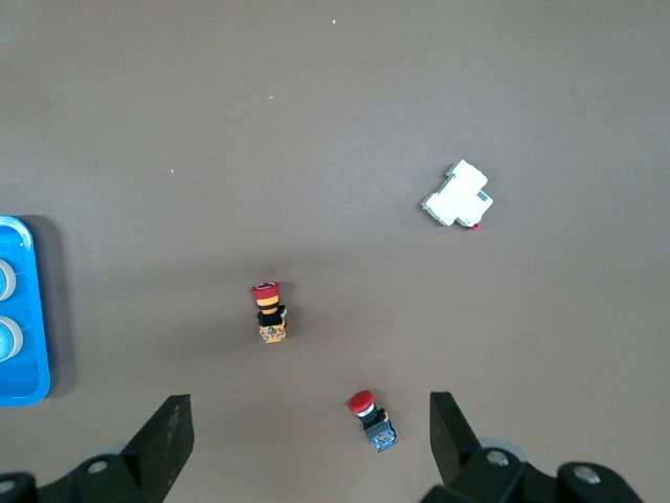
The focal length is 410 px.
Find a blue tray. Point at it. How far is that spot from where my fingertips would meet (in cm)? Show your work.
Where the fingertips would meet: pixel (310, 400), depth ≈ 16.4 cm
Blue tray: pixel (24, 367), depth ≈ 58.1 cm
Ahead = object depth - fingertip depth = 58.1 - 16.4 = 41.7 cm
Right of the fingertips ≈ -44.3 cm
Down from the fingertips ≈ 10.6 cm
Distance = sqrt(ahead^2 + right^2 + down^2) = sqrt(41.7^2 + (-44.3)^2 + 10.6^2) = 61.8 cm
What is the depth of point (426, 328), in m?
0.566
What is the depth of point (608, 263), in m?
0.552
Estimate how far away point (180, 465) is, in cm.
13.4
